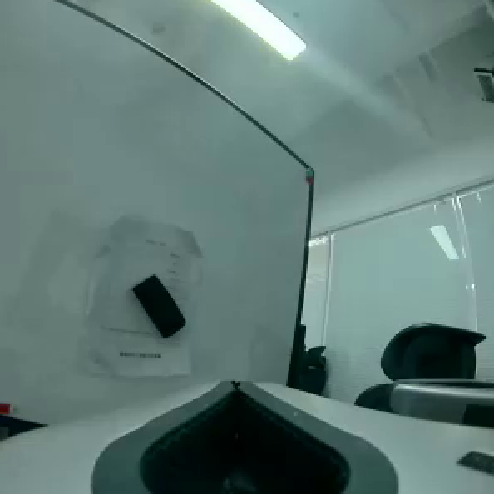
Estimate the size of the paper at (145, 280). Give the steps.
Real size ≈ 31.0 cm
Endpoints: (135, 376), (152, 222)
Size in pixels = √((152 - 135)² + (376 - 222)²) = 155 px
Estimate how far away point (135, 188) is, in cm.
50.0
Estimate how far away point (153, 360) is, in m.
0.464
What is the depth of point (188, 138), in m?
0.603
